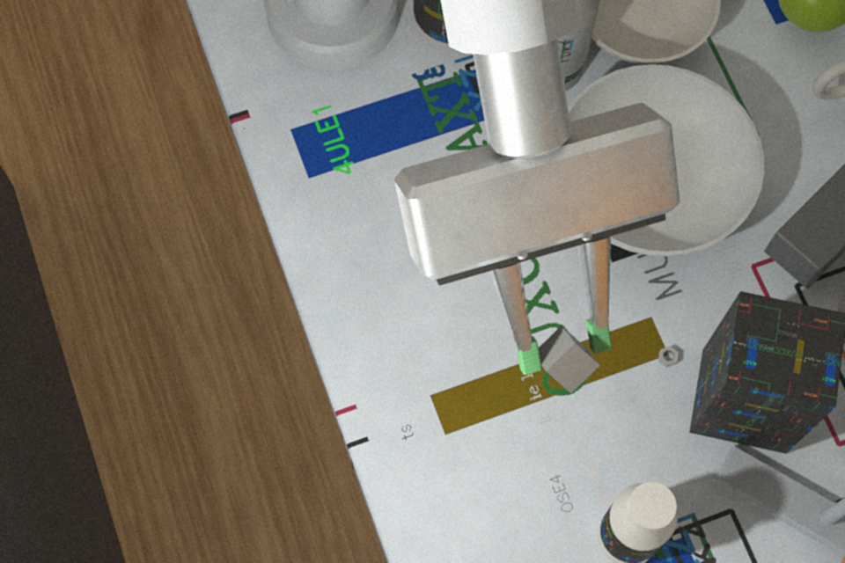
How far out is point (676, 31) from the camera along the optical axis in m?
1.14

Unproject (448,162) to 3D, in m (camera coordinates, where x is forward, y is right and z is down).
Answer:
(0.690, 0.013, -0.058)

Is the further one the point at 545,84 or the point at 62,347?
the point at 62,347

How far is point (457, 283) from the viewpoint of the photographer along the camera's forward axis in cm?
106.5

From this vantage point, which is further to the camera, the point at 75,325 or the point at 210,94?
the point at 210,94

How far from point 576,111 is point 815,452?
0.31 metres

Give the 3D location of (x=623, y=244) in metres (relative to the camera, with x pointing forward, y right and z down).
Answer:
(1.035, 0.147, -0.027)

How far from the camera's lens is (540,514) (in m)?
1.00

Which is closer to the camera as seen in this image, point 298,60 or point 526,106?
point 526,106

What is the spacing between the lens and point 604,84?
3.563 feet

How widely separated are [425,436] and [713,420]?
8.02 inches

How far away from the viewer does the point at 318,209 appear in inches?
42.71

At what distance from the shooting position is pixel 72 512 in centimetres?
137.1

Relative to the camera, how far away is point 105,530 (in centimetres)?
154.7

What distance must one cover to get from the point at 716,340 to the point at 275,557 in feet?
2.59

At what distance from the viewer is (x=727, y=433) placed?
1006 mm

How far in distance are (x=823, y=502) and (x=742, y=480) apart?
58mm
